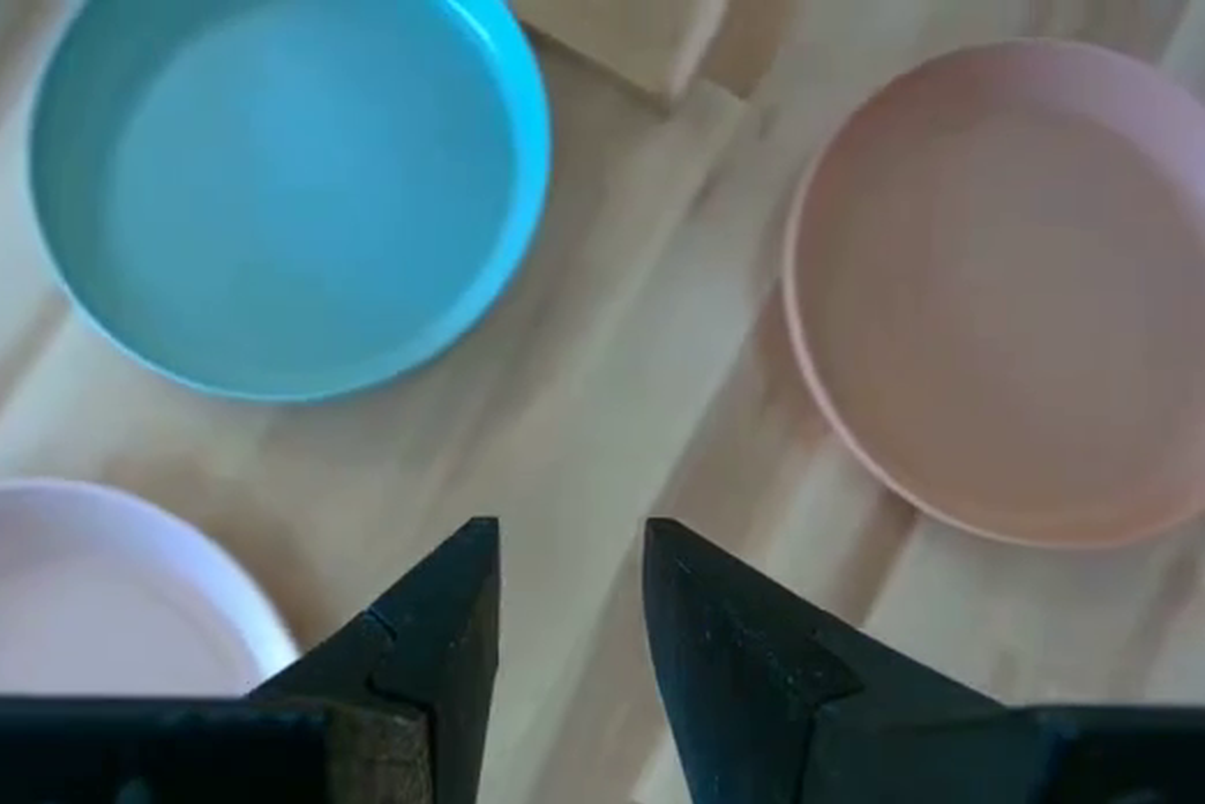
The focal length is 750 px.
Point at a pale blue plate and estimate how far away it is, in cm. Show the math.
Location: (289, 146)
Endpoints: (35, 201), (543, 201)
Apparent span = 543 - 35 = 508 px
Physical span ≈ 18.3 cm
Depth = focal length * physical span / apparent span = 750 * 18.3 / 508 = 27.0 cm
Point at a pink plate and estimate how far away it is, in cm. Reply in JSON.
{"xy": [28, 587], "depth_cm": 26.8}
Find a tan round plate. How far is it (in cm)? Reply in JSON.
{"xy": [1019, 222], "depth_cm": 28.8}
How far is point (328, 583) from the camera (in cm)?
27.1
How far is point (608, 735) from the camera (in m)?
0.267
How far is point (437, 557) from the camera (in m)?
0.089
